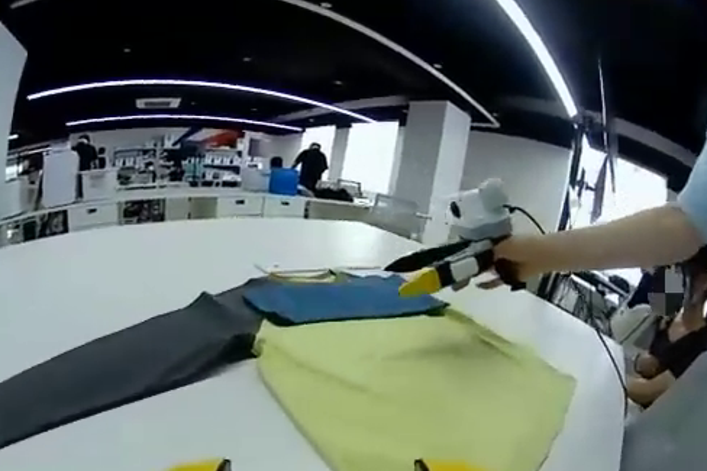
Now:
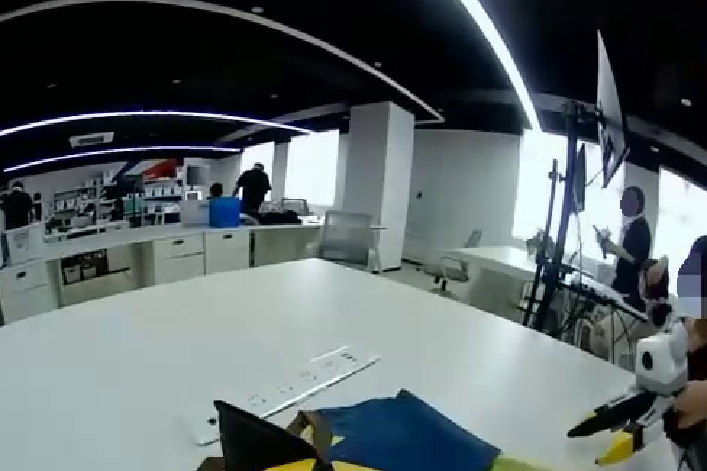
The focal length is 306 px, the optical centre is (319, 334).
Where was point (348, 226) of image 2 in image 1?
[395, 211]
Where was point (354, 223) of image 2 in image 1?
[401, 209]
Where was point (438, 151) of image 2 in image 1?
[491, 154]
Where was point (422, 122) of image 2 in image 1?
[477, 124]
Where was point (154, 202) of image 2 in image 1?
[212, 169]
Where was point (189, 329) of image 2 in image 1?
[260, 238]
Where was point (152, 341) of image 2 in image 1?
[234, 240]
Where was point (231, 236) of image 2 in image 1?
[288, 204]
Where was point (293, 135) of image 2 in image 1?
[354, 122]
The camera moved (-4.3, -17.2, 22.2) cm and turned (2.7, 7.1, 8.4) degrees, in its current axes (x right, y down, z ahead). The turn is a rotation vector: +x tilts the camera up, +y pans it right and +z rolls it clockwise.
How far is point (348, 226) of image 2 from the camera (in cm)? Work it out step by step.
Match in image 1: (395, 211)
Lens distortion: too large to triangulate
Depth ≈ 275.7 cm
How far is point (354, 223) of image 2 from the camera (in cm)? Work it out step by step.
Match in image 1: (401, 209)
Lens distortion: too large to triangulate
Depth ≈ 274.5 cm
